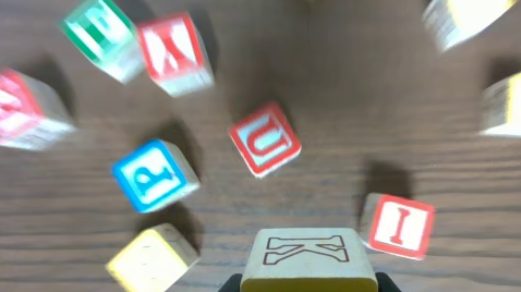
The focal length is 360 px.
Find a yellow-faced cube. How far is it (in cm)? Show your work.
Location: (147, 267)
Endpoints: (133, 240), (172, 283)
Apparent size = √((172 - 133)² + (283 - 240)²) = 58 px
Real size ≈ 3.1 cm
Depth = focal length × real size / apparent size = 360 × 3.1 / 58 = 19.2 cm
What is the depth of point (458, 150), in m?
0.226
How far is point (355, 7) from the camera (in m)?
0.226
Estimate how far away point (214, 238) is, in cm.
21.8
